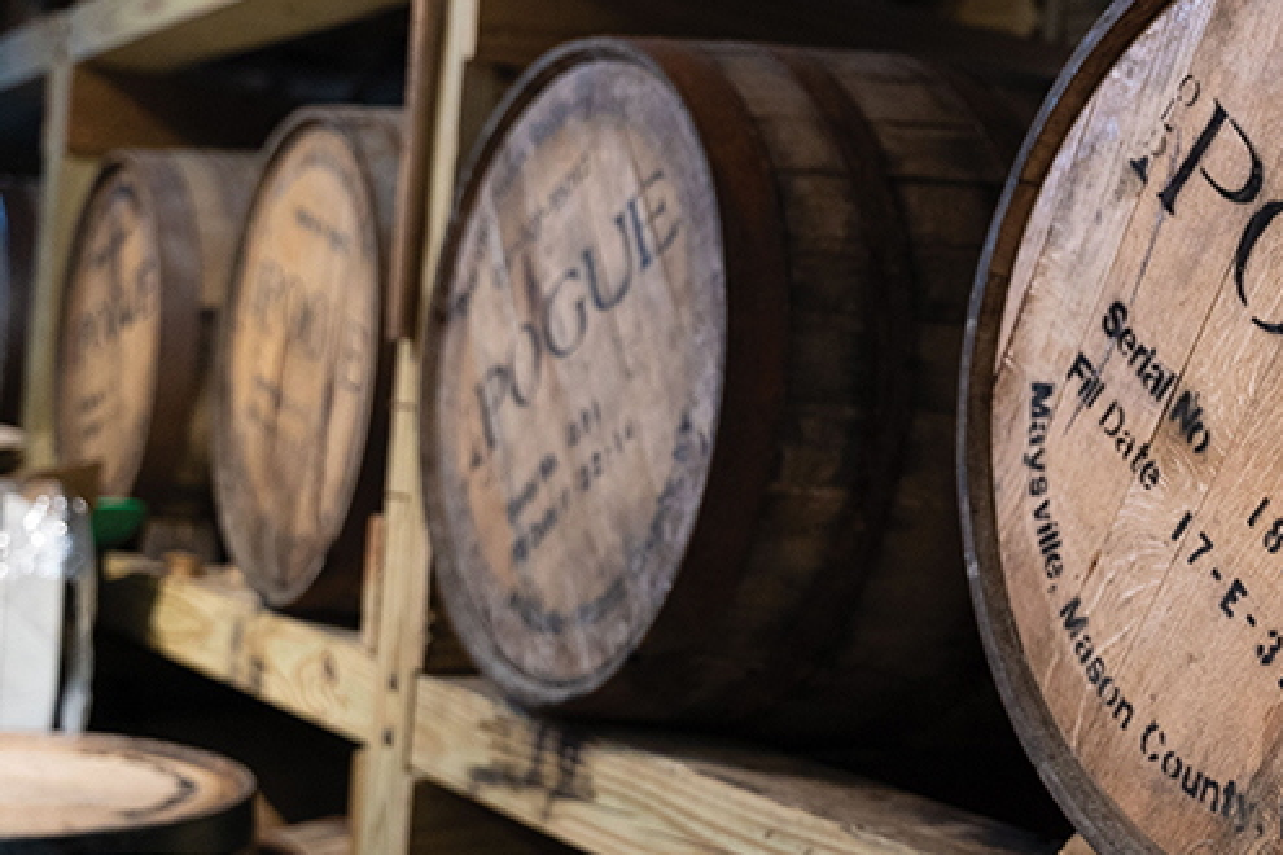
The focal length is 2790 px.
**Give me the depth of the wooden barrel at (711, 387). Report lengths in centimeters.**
Around 191.4cm.

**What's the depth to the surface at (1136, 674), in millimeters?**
It's roughly 1602mm from the lens.

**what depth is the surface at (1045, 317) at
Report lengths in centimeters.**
Somewhere near 169.2cm.

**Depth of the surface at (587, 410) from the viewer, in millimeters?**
Roughly 2056mm from the viewpoint.

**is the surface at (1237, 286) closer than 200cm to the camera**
yes

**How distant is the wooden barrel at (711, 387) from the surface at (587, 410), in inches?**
Close to 7.0in.

